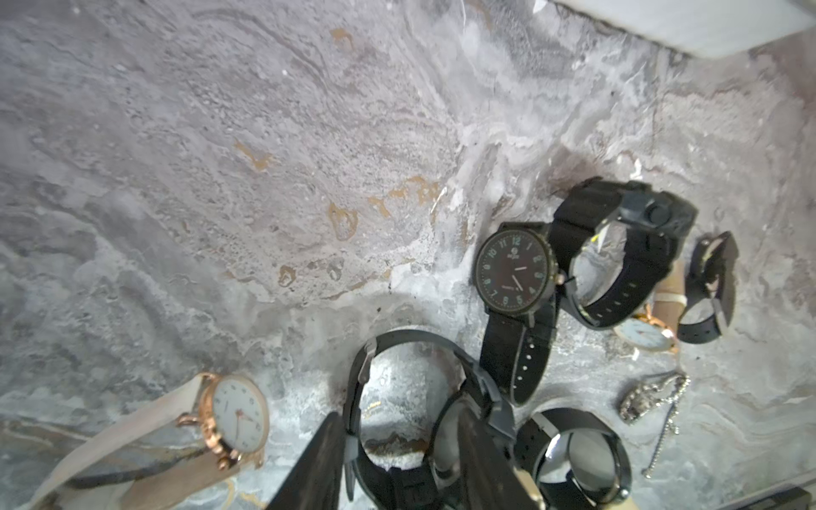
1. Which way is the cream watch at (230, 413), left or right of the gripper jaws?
left
